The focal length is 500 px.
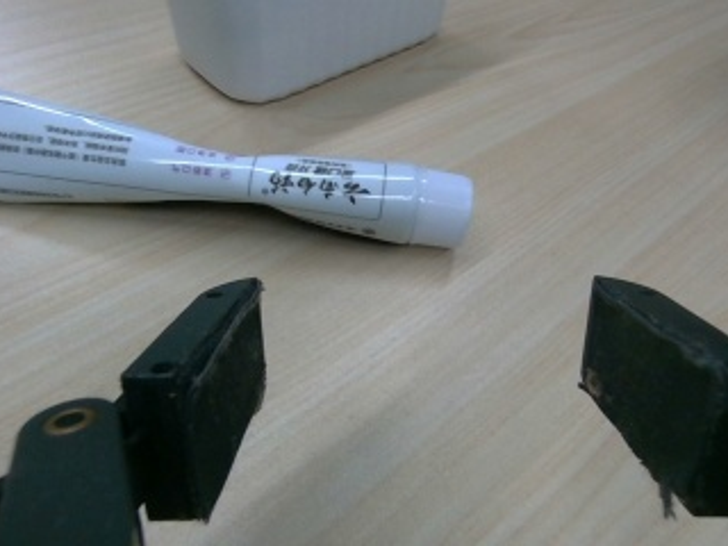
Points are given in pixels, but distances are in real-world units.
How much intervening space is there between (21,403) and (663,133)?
11.83 inches

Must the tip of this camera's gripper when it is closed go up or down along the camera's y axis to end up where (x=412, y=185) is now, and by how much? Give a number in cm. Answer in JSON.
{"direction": "up", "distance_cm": 3.7}

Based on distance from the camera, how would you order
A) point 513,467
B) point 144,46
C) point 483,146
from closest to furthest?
1. point 513,467
2. point 483,146
3. point 144,46

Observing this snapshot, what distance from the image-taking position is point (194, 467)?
0.226 feet

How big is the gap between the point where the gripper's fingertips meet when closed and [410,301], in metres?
0.062

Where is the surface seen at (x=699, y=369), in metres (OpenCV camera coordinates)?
(0.047, 0.014, 0.066)

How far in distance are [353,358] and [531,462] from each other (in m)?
0.062

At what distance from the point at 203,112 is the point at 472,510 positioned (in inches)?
7.71

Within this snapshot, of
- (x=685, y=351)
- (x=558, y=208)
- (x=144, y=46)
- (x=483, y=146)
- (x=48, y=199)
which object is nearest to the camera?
(x=685, y=351)

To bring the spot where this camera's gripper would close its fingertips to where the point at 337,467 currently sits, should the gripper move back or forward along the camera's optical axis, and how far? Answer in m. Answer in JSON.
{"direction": "forward", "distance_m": 0.025}

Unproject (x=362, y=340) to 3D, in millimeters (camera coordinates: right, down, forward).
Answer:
(0, 22, 164)

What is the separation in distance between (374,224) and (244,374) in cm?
9.2

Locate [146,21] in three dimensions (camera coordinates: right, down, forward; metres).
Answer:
(-0.116, -0.135, 0.269)

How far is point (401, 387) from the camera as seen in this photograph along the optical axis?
154 mm

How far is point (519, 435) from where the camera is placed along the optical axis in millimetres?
148

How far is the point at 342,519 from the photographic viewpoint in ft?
0.427

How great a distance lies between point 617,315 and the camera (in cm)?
8.6

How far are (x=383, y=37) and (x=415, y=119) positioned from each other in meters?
0.050

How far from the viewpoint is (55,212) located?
185 mm

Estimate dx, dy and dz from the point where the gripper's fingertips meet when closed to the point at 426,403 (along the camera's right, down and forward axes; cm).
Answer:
(0.5, 3.3, 3.9)

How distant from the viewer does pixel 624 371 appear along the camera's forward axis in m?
0.084

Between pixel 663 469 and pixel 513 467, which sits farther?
pixel 513 467

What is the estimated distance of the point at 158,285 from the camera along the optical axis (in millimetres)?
170

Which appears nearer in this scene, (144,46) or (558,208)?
(558,208)

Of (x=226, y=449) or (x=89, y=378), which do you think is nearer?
(x=226, y=449)

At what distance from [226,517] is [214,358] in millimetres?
75

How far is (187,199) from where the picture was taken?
16.9 centimetres
